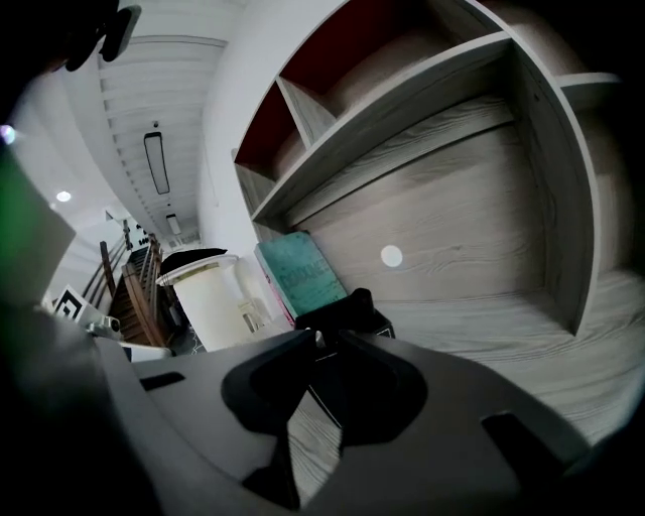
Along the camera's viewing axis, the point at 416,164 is 8.7 in out.
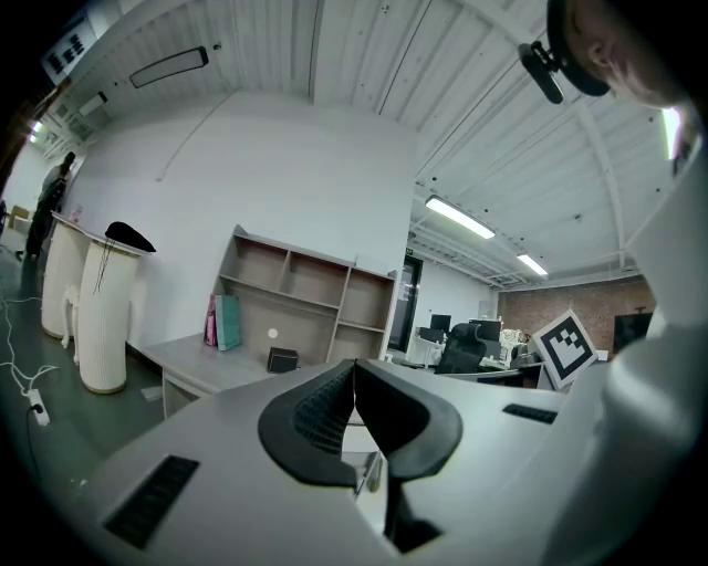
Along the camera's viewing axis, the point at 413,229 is 112.8 in out.
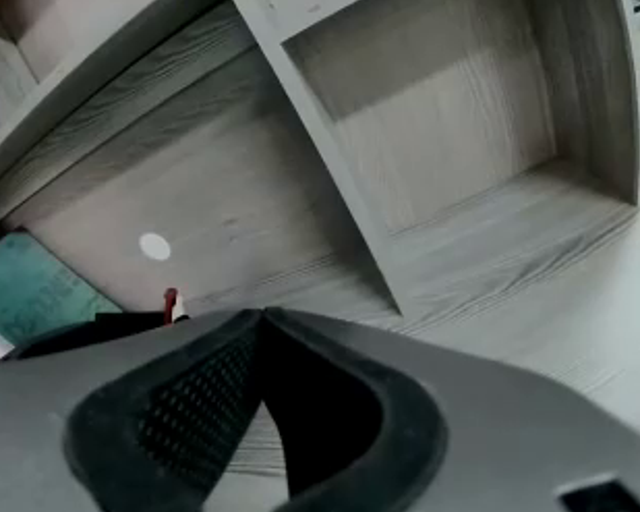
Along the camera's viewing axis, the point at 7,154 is 9.2 in out.
